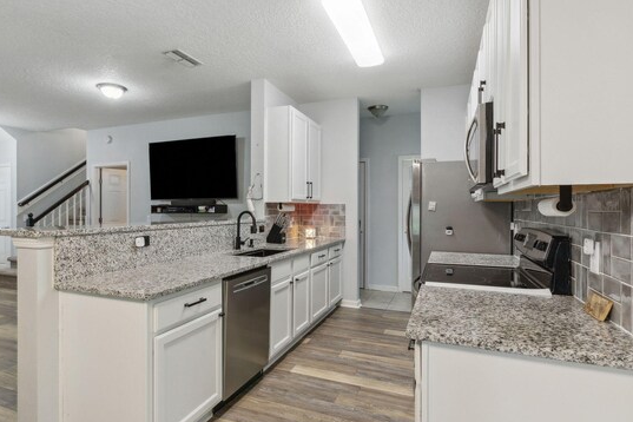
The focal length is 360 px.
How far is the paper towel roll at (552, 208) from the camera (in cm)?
138.8
